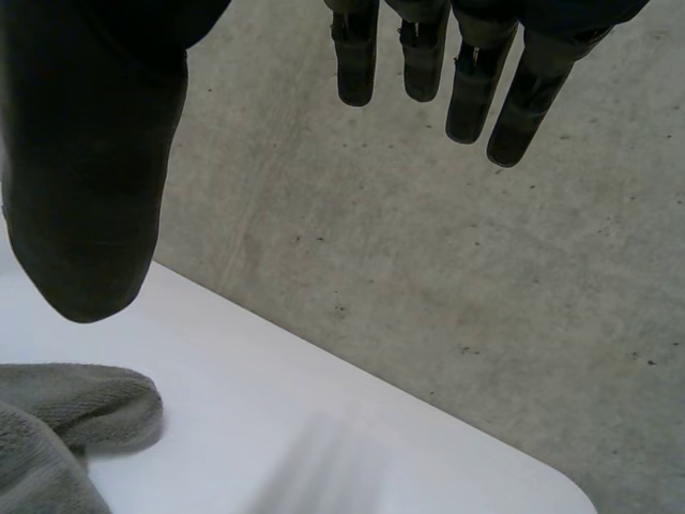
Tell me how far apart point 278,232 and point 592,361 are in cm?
51.2

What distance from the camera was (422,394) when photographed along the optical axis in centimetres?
67.4

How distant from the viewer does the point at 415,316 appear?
66.1 cm

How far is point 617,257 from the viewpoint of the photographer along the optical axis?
58.1 centimetres

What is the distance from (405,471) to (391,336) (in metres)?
0.22

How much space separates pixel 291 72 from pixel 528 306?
507 mm

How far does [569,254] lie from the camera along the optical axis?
595 mm

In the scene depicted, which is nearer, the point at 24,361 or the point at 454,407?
the point at 24,361

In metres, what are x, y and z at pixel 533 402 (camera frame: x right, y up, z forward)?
(0.294, -0.225, 0.633)

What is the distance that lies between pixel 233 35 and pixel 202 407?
1.848 ft

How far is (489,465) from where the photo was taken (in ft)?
1.89

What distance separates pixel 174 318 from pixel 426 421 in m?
0.40

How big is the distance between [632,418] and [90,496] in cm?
67.6

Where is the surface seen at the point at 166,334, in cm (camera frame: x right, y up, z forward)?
(-22.7, -10.7, 55.4)

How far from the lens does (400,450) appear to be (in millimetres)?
531

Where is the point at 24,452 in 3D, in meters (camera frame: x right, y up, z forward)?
(-0.205, -0.130, 0.272)

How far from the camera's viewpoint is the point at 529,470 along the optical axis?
605 mm

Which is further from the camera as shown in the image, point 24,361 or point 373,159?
point 373,159

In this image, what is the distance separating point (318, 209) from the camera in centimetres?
67.8

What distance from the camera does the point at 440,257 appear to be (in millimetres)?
640

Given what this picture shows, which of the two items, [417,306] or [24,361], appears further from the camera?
[417,306]
